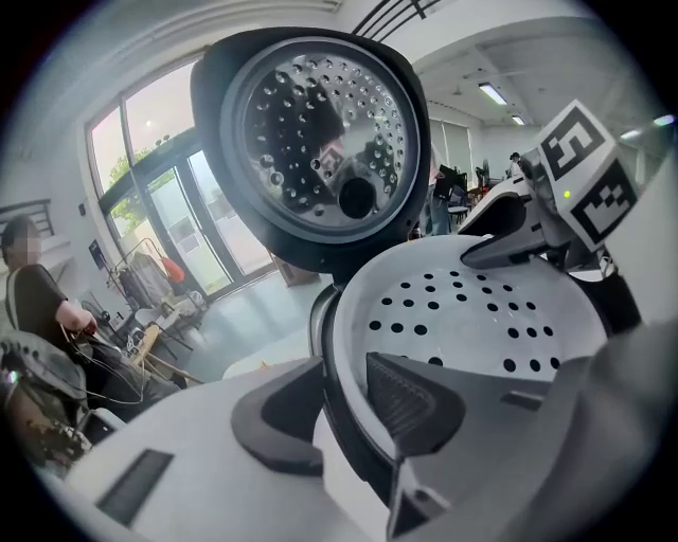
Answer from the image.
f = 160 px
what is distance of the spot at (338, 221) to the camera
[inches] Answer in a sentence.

From where the picture was taken, the spot at (338, 221) is about 6.1 in away.

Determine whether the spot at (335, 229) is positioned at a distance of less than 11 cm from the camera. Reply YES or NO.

NO.

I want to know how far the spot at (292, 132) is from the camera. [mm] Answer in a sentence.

The camera sees the spot at (292, 132) at a depth of 115 mm.

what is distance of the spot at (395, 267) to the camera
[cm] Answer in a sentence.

Relative to the camera, the spot at (395, 267) sits at a depth of 17.6 cm.

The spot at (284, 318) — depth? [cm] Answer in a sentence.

Along the camera's viewing axis, the spot at (284, 318) is 168.8 cm out.

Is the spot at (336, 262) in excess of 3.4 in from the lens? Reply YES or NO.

YES.

